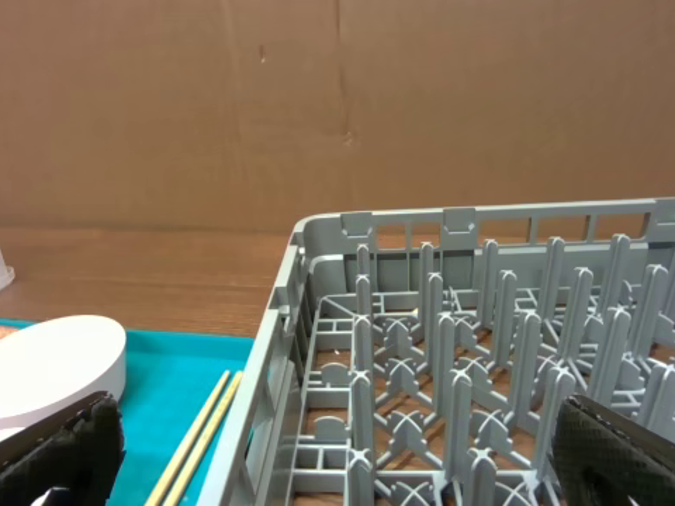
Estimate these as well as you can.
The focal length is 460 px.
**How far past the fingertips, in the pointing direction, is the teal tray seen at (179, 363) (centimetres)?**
25.7 cm or so.

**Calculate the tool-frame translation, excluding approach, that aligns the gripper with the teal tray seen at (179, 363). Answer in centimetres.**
Move 14.3 cm left and 19.0 cm down.

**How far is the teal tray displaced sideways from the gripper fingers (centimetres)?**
Roughly 14.3 cm left.

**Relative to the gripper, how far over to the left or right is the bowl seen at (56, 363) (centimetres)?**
Close to 23.2 cm left.

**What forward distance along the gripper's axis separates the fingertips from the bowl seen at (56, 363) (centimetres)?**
22.7 cm in the pointing direction.

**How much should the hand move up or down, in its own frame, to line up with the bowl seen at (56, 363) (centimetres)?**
Shift 16.8 cm down.

